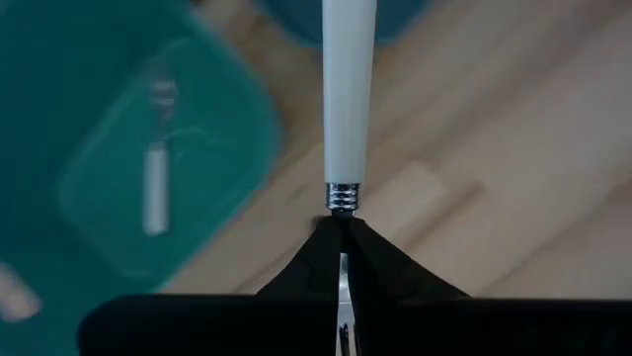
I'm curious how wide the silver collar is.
Approx. 1.1 centimeters.
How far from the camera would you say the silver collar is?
Approx. 10.4 centimeters.
